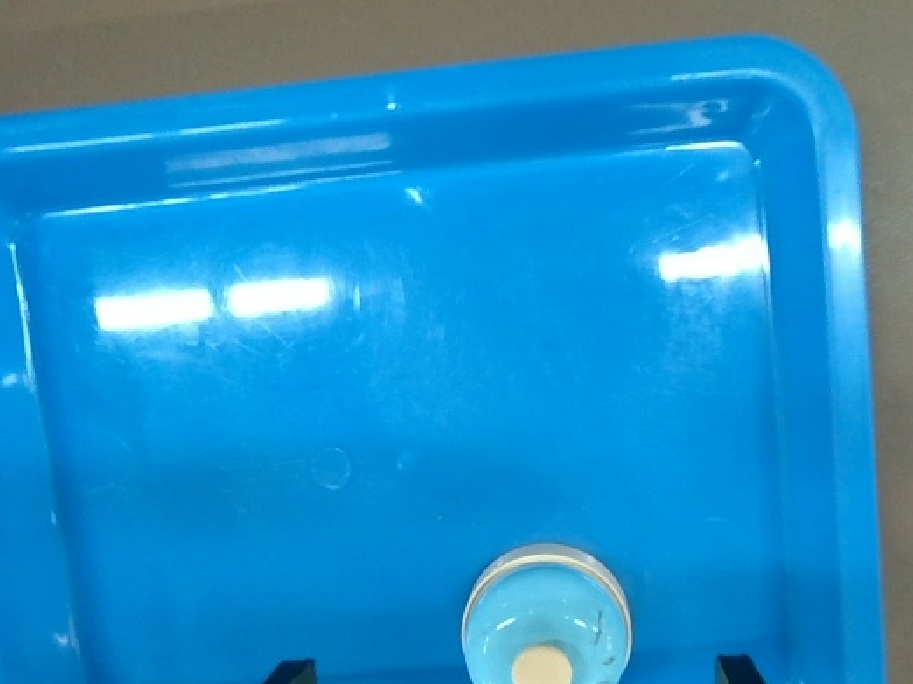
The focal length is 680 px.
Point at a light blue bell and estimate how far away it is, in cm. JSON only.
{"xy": [541, 635], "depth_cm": 22.6}
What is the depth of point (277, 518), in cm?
26.2
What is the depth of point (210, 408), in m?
0.258
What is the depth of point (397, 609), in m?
0.265
